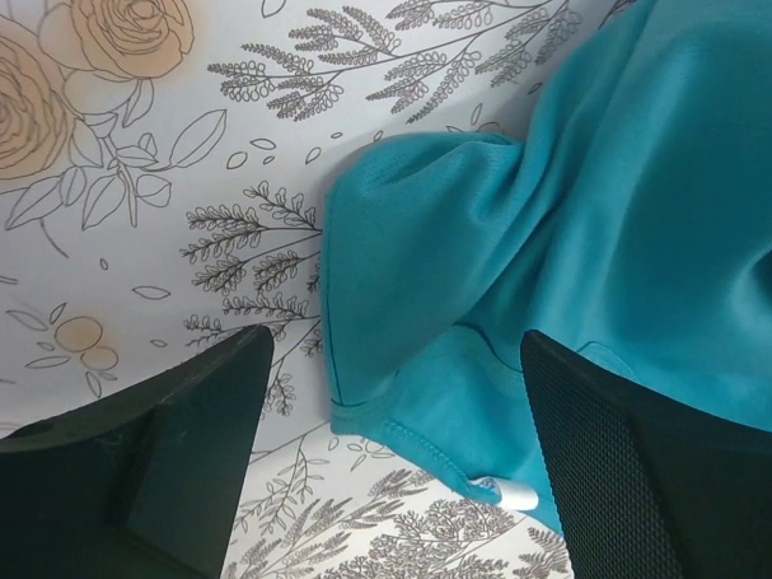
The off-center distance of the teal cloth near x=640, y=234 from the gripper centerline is 2.9in right.
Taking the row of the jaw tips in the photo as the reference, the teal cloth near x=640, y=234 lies above it.
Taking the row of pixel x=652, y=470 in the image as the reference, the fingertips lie above it.
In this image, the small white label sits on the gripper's right.
